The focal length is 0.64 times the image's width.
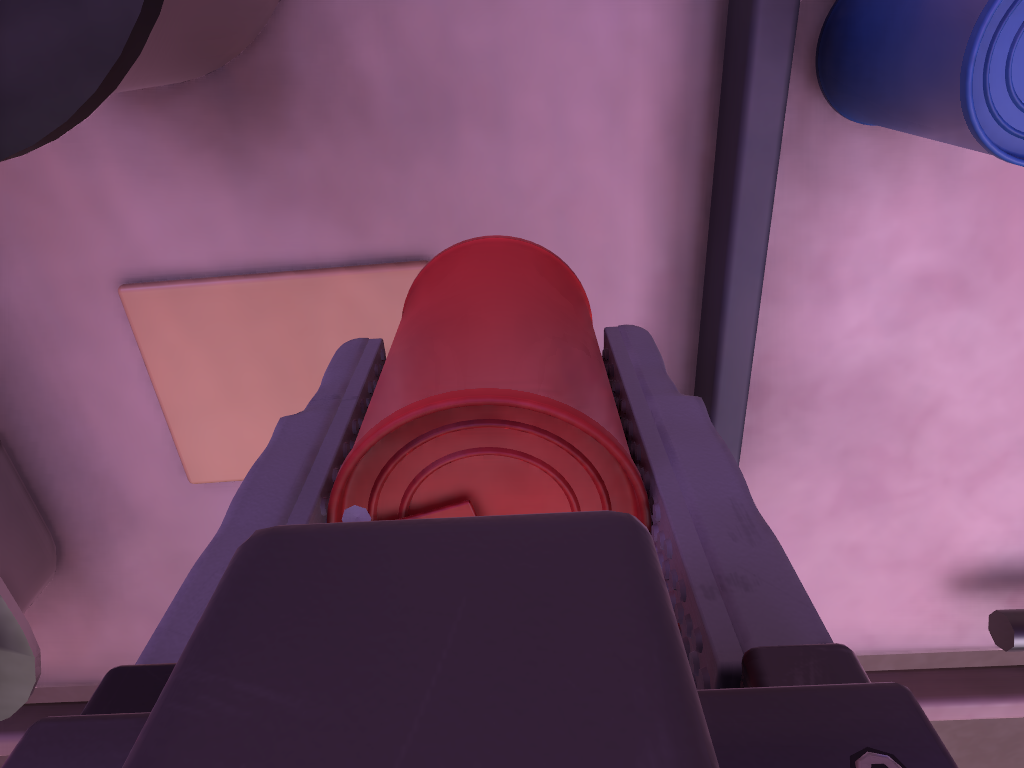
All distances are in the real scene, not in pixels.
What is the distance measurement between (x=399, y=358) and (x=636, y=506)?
0.170ft

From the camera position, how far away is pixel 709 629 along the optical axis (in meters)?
0.08

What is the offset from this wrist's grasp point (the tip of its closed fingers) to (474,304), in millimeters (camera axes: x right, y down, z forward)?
(-3, -11, -34)

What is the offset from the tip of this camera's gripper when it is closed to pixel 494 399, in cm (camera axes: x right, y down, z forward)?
(0.2, 0.8, -7.0)

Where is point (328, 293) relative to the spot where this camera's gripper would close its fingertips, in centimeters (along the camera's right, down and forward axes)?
(-7.1, -3.1, 10.5)

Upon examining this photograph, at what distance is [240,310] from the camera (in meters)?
0.28

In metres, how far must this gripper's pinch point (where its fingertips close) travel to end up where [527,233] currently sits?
0.11

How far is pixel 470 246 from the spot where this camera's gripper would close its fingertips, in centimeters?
3.1

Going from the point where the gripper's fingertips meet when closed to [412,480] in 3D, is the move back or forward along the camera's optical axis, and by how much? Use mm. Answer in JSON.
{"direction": "back", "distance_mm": 59}

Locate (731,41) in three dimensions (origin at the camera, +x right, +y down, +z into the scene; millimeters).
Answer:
(75, -116, 227)

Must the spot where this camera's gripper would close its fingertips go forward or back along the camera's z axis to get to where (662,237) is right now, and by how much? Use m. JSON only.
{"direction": "forward", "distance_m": 0.101}

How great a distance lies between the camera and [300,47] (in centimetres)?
23.7

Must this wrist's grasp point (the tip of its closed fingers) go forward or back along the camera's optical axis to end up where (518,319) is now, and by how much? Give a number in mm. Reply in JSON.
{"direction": "back", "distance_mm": 40}

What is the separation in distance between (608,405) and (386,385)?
1.57 inches

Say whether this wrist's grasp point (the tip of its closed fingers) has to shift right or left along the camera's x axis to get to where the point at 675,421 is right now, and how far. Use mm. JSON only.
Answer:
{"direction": "right", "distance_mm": 34}

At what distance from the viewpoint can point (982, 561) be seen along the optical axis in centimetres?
35.1

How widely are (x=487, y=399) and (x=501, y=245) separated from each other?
0.271 feet

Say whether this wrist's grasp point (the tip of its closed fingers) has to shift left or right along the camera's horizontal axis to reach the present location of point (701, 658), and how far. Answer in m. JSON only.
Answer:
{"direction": "right", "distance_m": 0.028}

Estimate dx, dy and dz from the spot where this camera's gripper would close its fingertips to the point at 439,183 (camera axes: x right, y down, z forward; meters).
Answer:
(-0.024, -0.072, 0.090)

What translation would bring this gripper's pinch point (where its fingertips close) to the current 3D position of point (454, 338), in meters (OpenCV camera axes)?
(-0.006, -0.003, -0.047)
